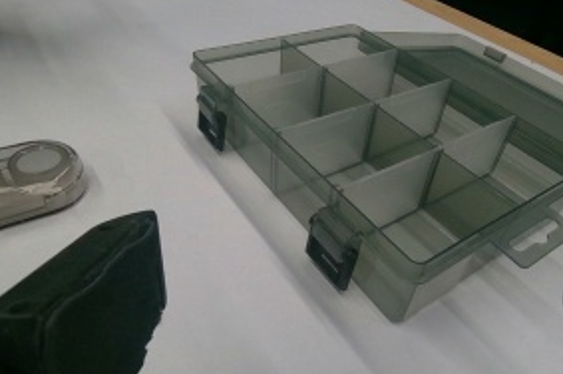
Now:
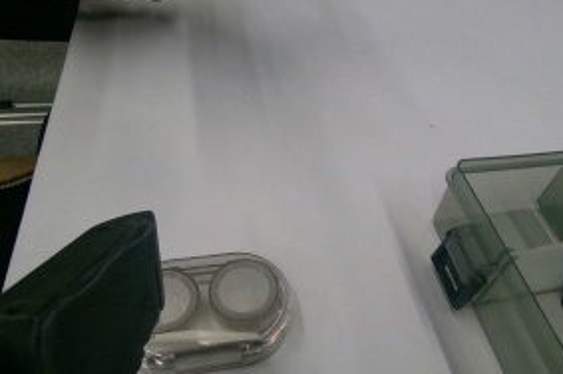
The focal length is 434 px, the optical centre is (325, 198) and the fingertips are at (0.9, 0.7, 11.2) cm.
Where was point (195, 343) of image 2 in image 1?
out of view
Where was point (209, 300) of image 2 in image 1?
[9, 174]
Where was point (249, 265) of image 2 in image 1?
[42, 147]
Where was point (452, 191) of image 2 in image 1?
[196, 74]
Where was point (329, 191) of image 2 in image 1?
[115, 112]
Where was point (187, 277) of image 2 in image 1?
out of view
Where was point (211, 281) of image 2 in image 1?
[9, 162]
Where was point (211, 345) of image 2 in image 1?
[10, 196]
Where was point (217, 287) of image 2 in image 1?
[15, 164]
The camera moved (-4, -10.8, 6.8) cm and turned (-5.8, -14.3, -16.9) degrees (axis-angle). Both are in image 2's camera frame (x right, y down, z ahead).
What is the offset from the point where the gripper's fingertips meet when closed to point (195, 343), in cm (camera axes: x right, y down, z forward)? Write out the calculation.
In image 1: out of view, so can't triangulate
Estimated depth ≈ 15.2 cm
Right of the camera = (x - centre x) * depth / focal length = (195 - 325) * 15.2 / 434 = -4.6 cm
Down from the camera = (y - centre y) * depth / focal length = (343 - 198) * 15.2 / 434 = 5.1 cm
From the fingertips = (right, down, depth) - fingertips = (-4.6, 5.1, 15.2) - (0.9, 0.7, 11.2) = (-5.5, 4.4, 4.0) cm
Between the fingers? no
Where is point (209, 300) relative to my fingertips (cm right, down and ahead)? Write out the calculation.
In image 1: (9, 174)
Lens distortion: small
With the camera's turn undone = (9, 174) rotated by (5.8, 14.3, 16.9) degrees = (170, 69)
Shift in y = 69 - 300 = -231 px
Pixels from centre = 69 - 198 = -129 px
Depth = (focal length * move down - pixels from centre * move ahead) / shift = (434 * (-10.8) - (-129) * 6.8) / (-231) = (-4687.2 - (-877.2)) / (-231) = -3810 / (-231) = 16.5 cm
Right of the camera = (x - centre x) * depth / focal length = (209 - 325) * 16.5 / 434 = -4.4 cm
Down from the camera = (y - centre y) * depth / focal length = (300 - 198) * 16.5 / 434 = 3.9 cm
From the fingertips = (right, down, depth) - fingertips = (-4.4, 3.9, 16.5) - (0.9, 0.7, 11.2) = (-5.3, 3.2, 5.3) cm
Between the fingers? no
